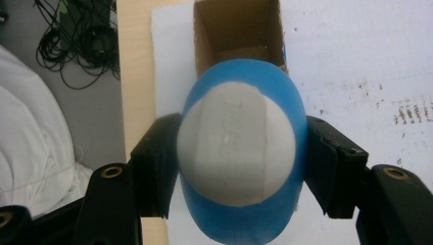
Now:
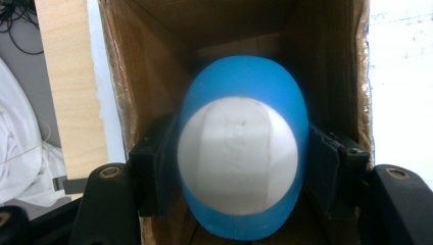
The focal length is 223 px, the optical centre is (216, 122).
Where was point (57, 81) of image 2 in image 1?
[128, 114]
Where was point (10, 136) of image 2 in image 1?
[50, 156]
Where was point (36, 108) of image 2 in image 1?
[73, 133]
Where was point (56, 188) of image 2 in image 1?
hidden
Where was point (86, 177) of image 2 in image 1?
hidden
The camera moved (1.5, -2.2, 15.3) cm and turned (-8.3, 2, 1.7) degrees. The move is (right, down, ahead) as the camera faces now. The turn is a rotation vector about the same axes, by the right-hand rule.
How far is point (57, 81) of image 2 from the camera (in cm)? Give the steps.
Same point in image 1: (128, 114)
Lens distortion: small
Corrected for the turn = (128, 114) rotated by (8.3, -2, -1.7) degrees = (117, 84)
Parallax in x = 117 - 57 = 60 px
Pixels from centre = 117 - 216 = -99 px
Depth = (focal length × move right - pixels from centre × move ahead) / parallax = (223 × 1.5 - (-99) × 15.3) / 60 = (334.5 - (-1514.7)) / 60 = 1849.2 / 60 = 30.8 cm
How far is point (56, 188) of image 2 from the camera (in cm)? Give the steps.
Same point in image 1: hidden, so can't triangulate
Estimated depth ≈ 34.7 cm
